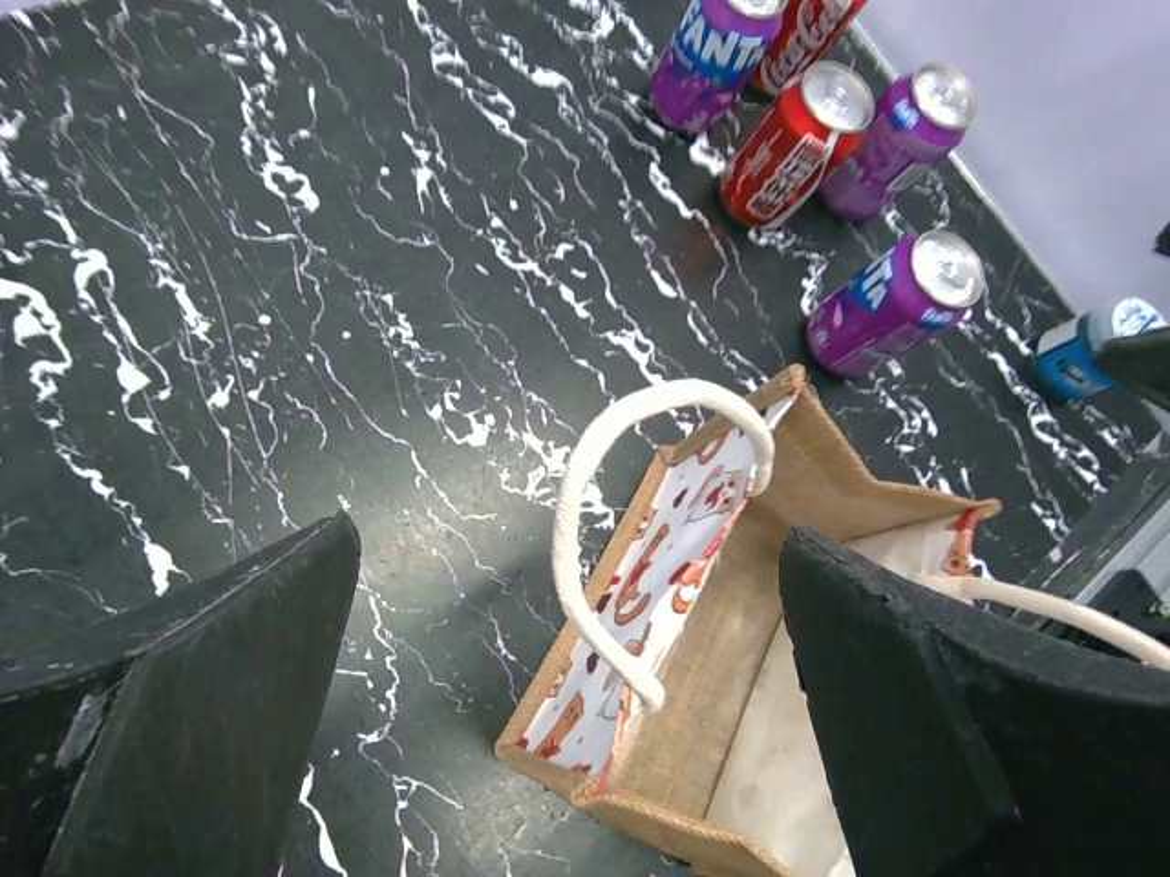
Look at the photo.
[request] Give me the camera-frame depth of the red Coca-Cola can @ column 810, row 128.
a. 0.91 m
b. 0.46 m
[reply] b
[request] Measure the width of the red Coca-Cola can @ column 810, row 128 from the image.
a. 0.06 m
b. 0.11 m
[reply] a
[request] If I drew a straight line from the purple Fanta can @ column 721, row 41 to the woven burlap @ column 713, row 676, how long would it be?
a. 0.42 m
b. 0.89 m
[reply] a
